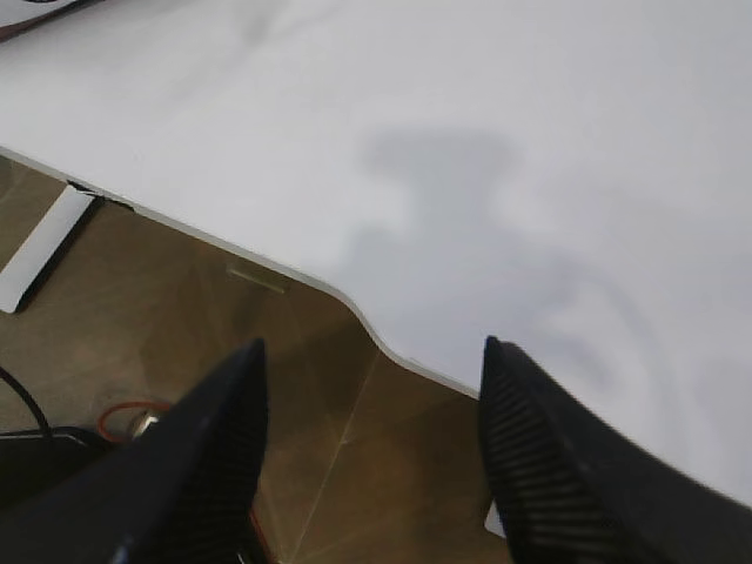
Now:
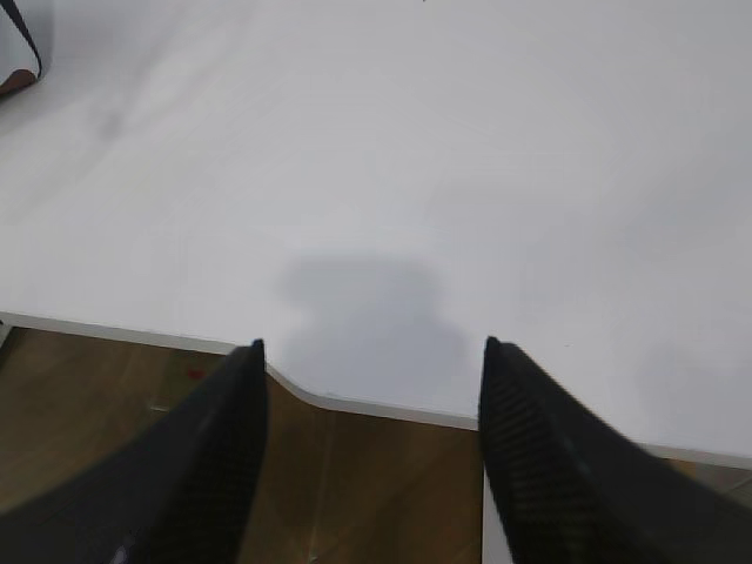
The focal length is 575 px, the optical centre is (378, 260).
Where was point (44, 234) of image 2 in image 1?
[179, 134]
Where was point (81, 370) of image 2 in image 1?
hidden
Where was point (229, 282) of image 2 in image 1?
[339, 224]
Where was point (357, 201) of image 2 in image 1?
[480, 167]
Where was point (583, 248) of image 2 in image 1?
[704, 273]
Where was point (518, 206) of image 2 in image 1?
[648, 210]
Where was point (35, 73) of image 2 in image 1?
out of view
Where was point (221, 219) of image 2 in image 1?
[343, 156]
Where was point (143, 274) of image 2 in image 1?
[263, 197]
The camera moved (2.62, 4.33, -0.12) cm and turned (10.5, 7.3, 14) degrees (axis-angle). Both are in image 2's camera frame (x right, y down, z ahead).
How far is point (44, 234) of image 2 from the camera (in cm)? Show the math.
Match in image 1: (179, 134)
Lens distortion: small
With the camera's turn undone = (179, 134) rotated by (-10.5, -7.3, -14) degrees = (84, 299)
Parallax in y = 299 − 234 = 65 px
Pixels from centre = 299 − 260 = 39 px
Depth = (focal length × move down − pixels from centre × move ahead) ÷ parallax = (575 × 4.33 − 39 × (-0.12)) ÷ 65 = (2489.75 − (-4.68)) ÷ 65 = 2494.43 ÷ 65 = 38.4 cm
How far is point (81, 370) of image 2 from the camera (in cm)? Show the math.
Match in image 1: hidden, so can't triangulate
Depth by eye ≈ 121.5 cm
